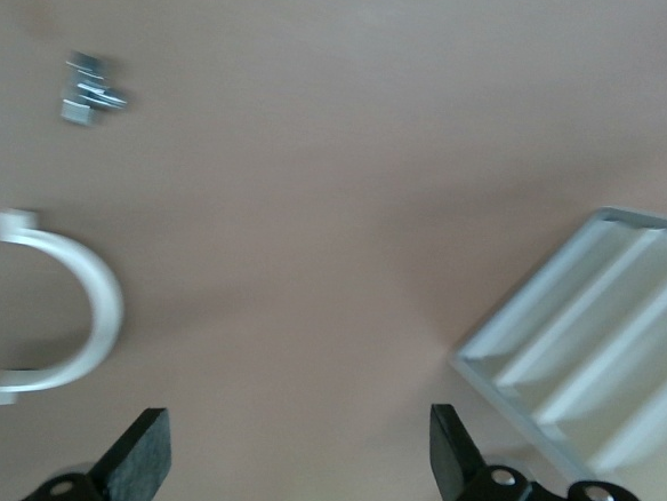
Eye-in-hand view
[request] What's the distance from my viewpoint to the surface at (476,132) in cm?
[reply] Roughly 49.6 centimetres.
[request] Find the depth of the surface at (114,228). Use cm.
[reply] Roughly 42.2 centimetres.
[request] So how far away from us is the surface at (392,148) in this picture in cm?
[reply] Roughly 47.5 centimetres.
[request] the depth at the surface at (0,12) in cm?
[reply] Roughly 34.8 centimetres.
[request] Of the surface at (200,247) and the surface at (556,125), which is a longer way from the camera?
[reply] The surface at (556,125).
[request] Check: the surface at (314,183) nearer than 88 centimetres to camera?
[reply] Yes.
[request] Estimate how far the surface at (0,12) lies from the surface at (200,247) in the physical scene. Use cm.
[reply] Roughly 25.0 centimetres.
